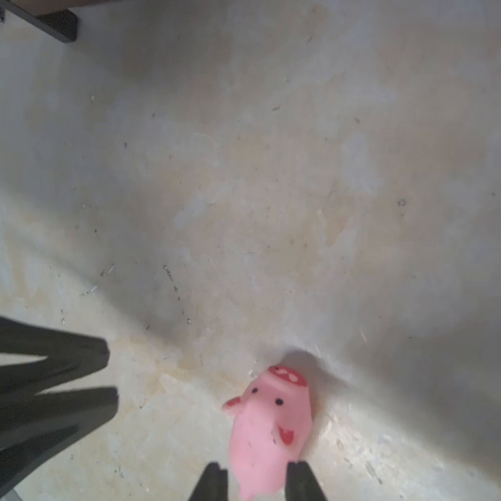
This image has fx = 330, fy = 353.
With 6.5 centimeters more along my pointing direction, would I still be short of the pink pig at (272, 406)? (Y/N)
=> N.
